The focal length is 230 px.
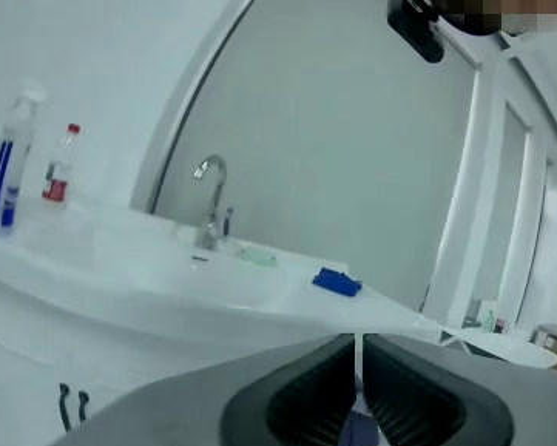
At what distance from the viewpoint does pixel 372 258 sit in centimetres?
115.0

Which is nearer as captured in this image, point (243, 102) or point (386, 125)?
point (243, 102)

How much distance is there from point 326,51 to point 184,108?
709mm

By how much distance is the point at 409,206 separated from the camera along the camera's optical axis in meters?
1.164

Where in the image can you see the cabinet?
(27, 337)

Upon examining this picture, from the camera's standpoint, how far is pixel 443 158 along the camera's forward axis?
118.4 centimetres

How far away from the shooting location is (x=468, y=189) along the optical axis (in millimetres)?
1140

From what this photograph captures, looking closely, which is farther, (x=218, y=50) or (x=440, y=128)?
(x=440, y=128)

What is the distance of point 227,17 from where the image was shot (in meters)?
0.823

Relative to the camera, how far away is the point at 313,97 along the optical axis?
100.5 centimetres

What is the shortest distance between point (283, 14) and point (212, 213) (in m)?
1.001

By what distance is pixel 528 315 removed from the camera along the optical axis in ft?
4.830

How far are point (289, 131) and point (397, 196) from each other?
66.4 centimetres

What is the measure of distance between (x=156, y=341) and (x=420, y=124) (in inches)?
58.37

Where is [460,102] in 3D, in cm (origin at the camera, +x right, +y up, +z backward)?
(120.3, 87.1, -117.7)

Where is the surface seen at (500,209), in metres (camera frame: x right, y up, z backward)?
(1.781, 0.118, -1.340)

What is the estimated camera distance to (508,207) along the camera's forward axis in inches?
53.84

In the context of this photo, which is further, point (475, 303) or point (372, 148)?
point (475, 303)
